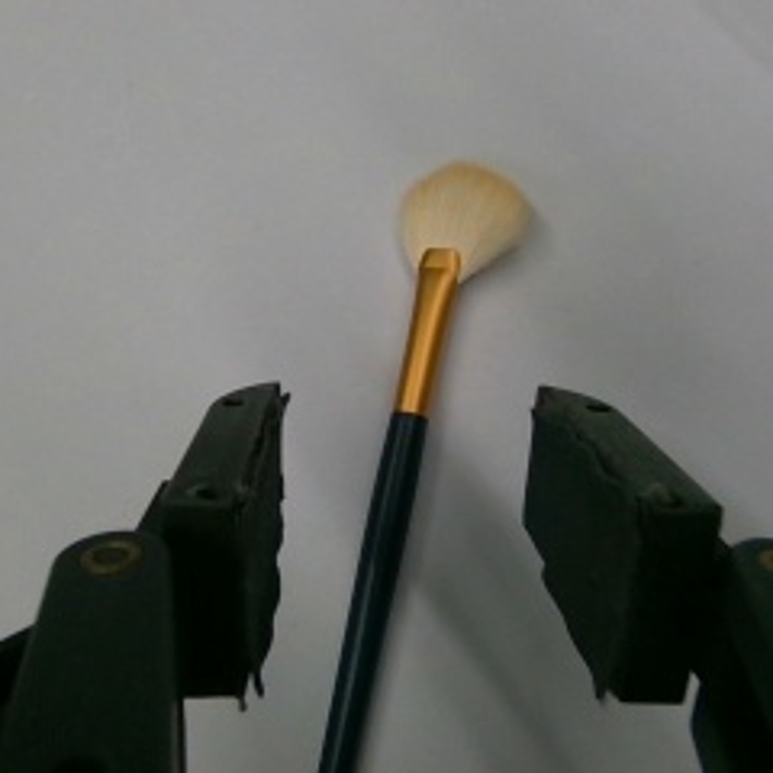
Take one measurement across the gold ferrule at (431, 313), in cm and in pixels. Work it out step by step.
Real size: about 3.5 cm
Edges: (414, 414), (443, 249)
Size in pixels = sqrt((443 - 414)^2 + (414 - 249)^2) = 168 px
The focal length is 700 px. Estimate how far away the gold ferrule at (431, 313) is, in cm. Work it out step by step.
Depth = focal length * real size / size in pixels = 700 * 3.5 / 168 = 14.6 cm
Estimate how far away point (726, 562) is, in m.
0.067
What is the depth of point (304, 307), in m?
0.152
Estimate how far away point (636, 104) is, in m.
0.150
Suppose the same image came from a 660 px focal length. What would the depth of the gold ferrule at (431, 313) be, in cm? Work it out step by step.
Depth = focal length * real size / size in pixels = 660 * 3.5 / 168 = 13.8 cm
